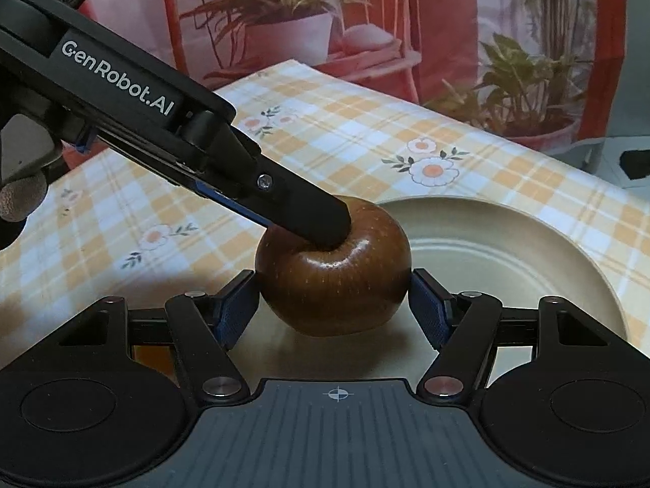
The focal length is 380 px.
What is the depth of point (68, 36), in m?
0.07
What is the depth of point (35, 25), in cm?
6.8
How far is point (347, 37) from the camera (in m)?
0.59
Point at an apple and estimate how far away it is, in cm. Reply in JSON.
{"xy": [349, 289], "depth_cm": 11.8}
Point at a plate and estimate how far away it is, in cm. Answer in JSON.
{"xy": [495, 250], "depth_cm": 20.3}
